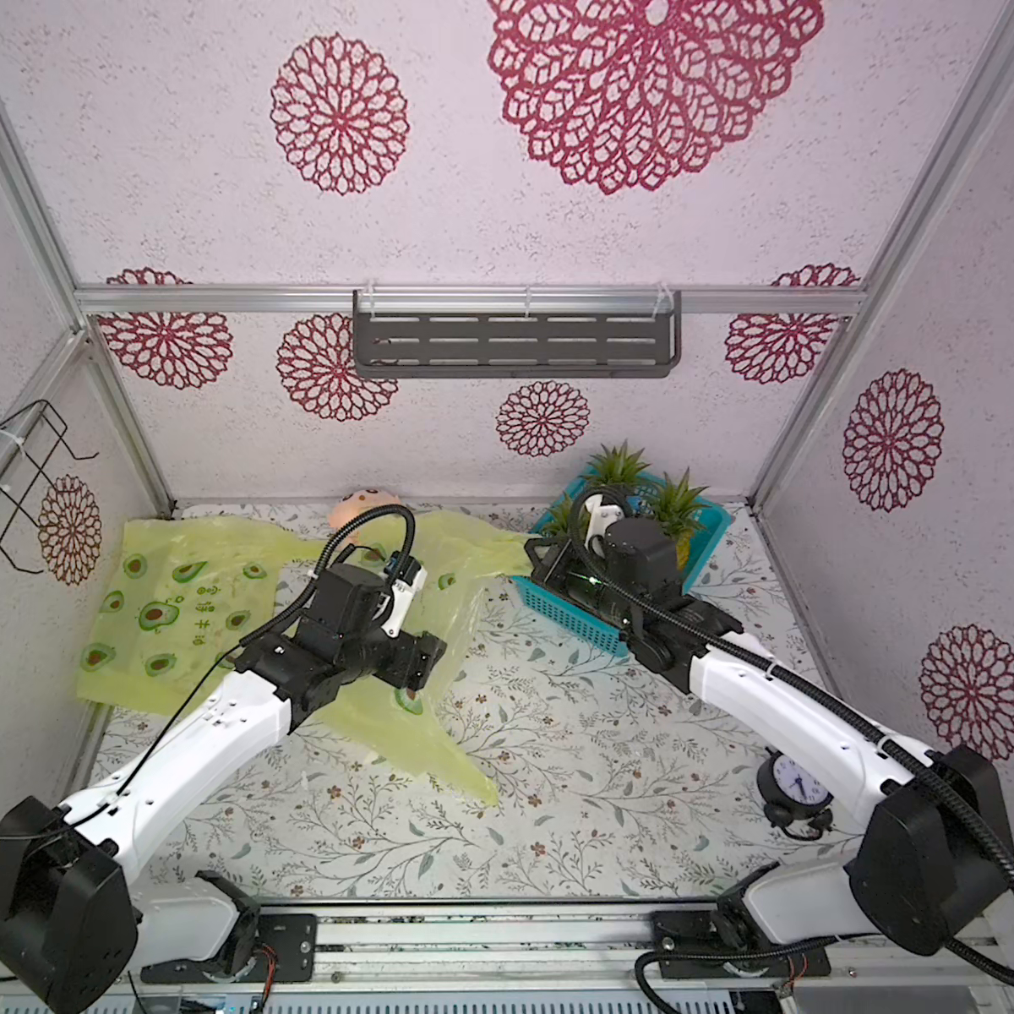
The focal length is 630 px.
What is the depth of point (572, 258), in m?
0.919
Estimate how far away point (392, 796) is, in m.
0.876
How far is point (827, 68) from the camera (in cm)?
74.6
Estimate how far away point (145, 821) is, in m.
0.439
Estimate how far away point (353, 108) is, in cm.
77.4
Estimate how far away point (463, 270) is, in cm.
93.3
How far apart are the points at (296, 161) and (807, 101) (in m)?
0.642
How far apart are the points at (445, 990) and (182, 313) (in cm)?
100.9
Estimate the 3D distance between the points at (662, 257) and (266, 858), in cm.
100.4
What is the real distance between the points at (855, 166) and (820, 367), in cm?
30.9
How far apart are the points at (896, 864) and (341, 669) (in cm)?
45.8
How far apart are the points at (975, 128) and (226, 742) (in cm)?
109.6
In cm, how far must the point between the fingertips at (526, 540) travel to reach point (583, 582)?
13.3
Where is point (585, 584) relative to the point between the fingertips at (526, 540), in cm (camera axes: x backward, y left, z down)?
11.4, -4.9, 5.3
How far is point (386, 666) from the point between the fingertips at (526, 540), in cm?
24.7
